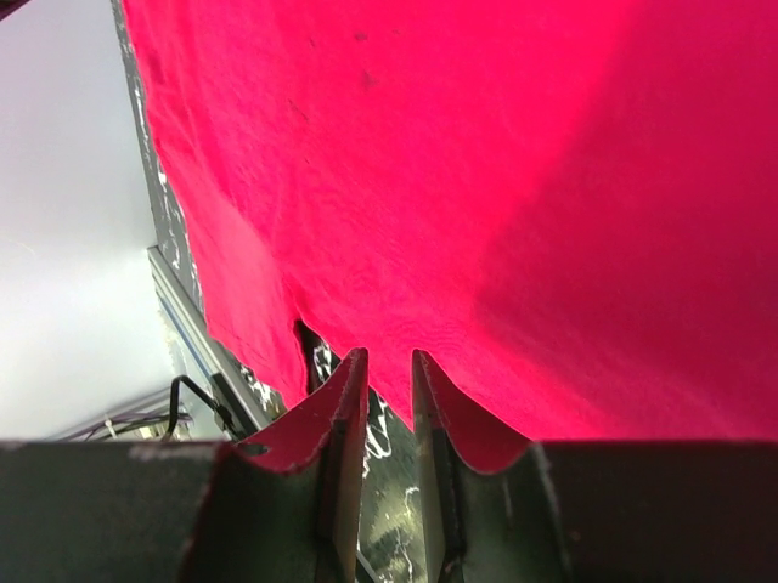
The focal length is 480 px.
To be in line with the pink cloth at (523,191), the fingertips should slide 37 mm to the right.
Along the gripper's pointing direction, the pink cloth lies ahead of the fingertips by 23 mm.
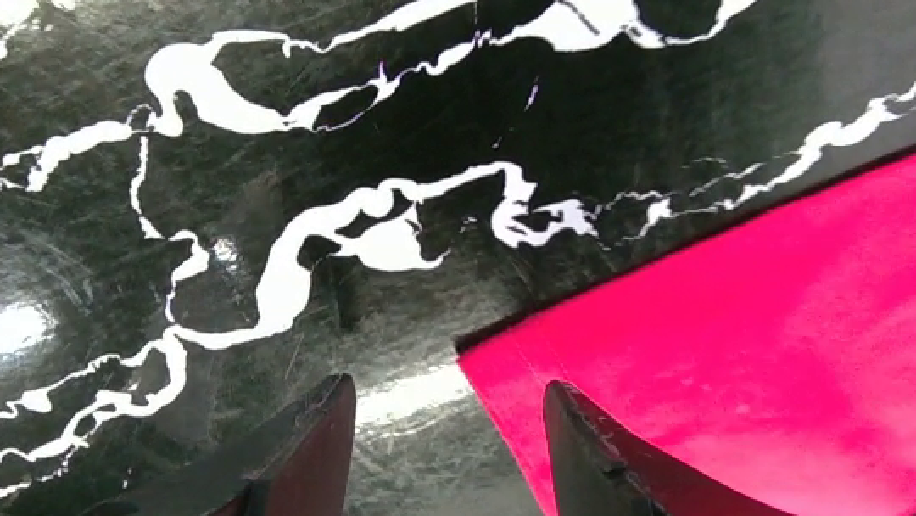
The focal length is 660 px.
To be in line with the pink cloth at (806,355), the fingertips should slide 91 mm to the right.
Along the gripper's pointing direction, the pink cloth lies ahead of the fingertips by 20 mm.
